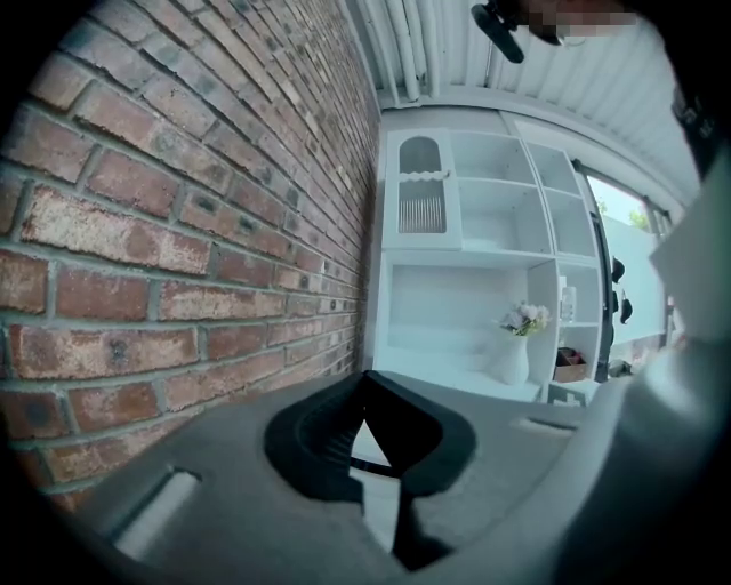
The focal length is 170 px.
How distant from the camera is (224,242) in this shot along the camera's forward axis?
0.677 ft

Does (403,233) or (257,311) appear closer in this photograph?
(257,311)

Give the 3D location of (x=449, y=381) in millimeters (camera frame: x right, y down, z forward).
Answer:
(344, 381, 607)

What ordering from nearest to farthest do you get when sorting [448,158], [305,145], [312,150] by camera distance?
[305,145]
[312,150]
[448,158]

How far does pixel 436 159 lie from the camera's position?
2.031ft

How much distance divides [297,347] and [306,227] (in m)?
0.29

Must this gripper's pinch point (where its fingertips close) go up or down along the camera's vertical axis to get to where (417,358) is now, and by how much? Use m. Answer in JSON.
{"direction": "down", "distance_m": 0.292}

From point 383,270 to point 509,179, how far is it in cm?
92.0

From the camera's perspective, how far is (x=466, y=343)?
30.99 inches

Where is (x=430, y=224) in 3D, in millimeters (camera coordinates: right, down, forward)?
(247, -237, 608)

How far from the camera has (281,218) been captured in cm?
31.5

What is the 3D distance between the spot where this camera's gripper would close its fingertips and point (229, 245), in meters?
0.26

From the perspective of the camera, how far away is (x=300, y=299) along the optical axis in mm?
400

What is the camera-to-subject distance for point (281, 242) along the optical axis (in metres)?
0.32

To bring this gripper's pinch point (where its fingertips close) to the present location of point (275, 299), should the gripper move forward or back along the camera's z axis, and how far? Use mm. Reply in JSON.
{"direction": "forward", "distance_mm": 209}

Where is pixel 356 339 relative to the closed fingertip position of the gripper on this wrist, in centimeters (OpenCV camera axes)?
(-4.6, 20.9, 72.5)

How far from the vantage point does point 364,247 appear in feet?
2.87

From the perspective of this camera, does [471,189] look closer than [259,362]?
No

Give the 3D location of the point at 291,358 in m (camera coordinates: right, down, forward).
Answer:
(-0.169, 0.165, 0.367)

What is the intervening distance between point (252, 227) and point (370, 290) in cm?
75.6

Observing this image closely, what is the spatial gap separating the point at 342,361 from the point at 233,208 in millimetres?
625

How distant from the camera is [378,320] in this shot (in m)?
0.64

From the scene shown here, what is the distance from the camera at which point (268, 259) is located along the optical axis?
29.6 cm

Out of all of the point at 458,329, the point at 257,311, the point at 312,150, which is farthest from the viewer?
the point at 458,329

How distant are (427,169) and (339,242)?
498 mm

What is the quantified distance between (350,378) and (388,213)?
67.1cm

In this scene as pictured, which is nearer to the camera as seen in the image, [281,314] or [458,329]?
[281,314]
